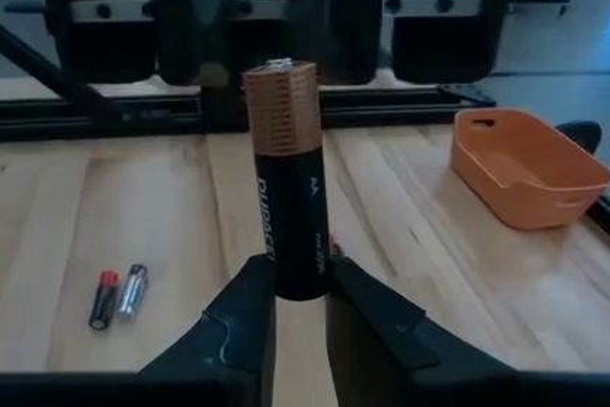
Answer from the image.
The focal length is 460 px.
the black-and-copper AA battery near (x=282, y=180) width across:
13 mm.
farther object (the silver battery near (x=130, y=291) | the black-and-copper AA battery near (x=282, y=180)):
The silver battery.
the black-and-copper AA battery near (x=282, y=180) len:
49 mm.
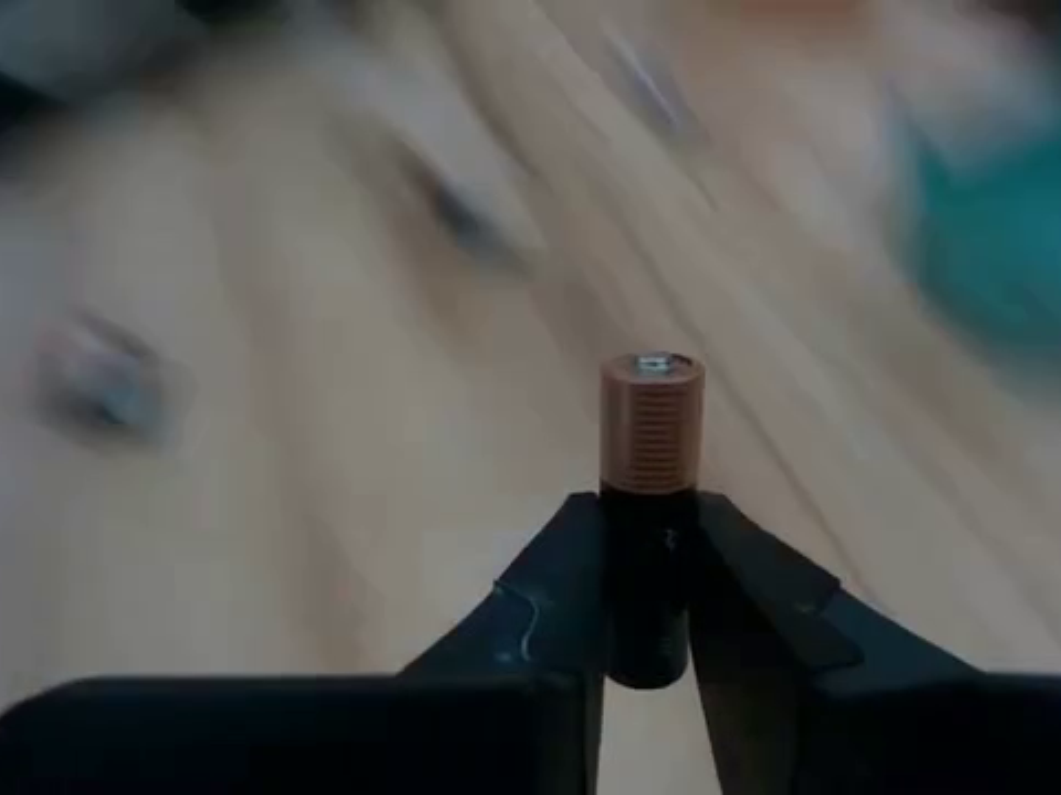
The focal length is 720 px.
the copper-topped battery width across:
14 mm.
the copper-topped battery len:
20 mm.
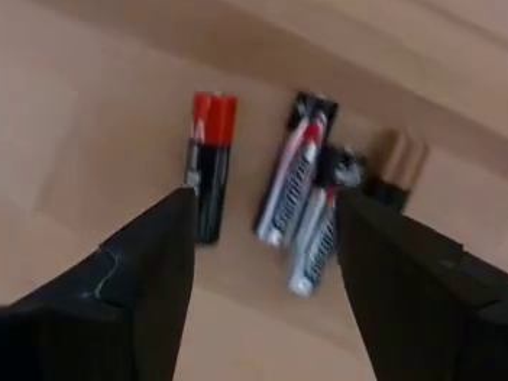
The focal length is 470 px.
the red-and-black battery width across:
13 mm.
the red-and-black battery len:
49 mm.
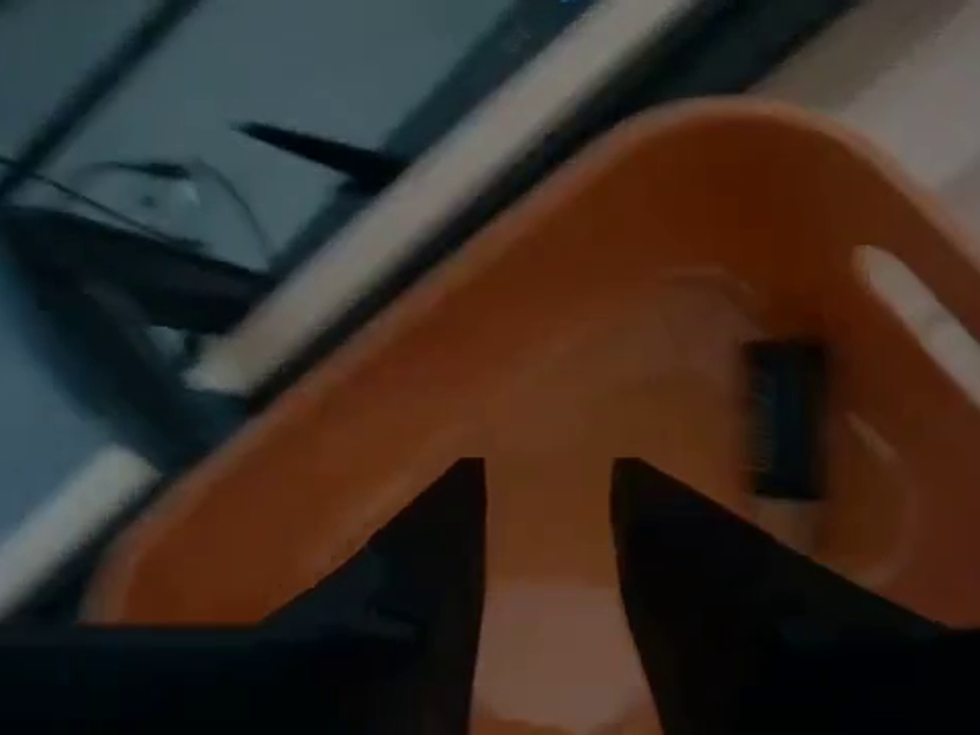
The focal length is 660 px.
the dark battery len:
33 mm.
